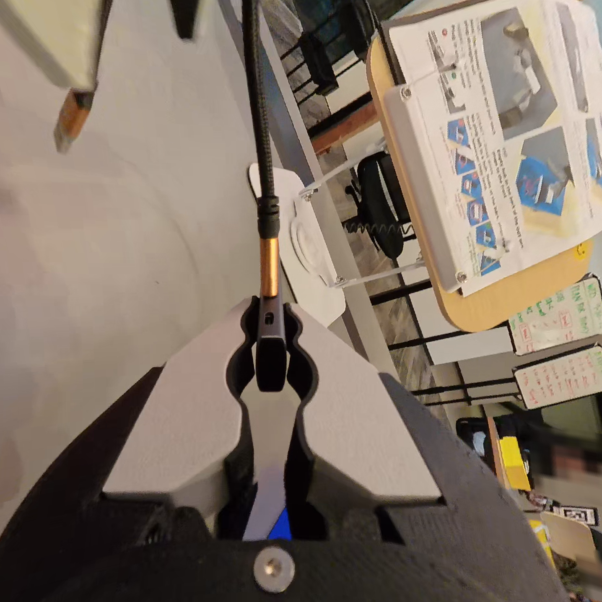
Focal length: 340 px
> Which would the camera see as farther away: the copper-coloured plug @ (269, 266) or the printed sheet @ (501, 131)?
The more distant is the printed sheet.
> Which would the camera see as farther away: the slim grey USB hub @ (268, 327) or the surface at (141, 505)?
The more distant is the slim grey USB hub @ (268, 327).
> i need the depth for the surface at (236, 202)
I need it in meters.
Close to 0.37 m.
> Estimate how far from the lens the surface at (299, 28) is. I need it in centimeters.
It's about 382 cm away.
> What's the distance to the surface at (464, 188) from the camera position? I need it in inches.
I'd estimate 16 in.
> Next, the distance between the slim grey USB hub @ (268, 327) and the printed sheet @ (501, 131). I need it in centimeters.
About 43 cm apart.
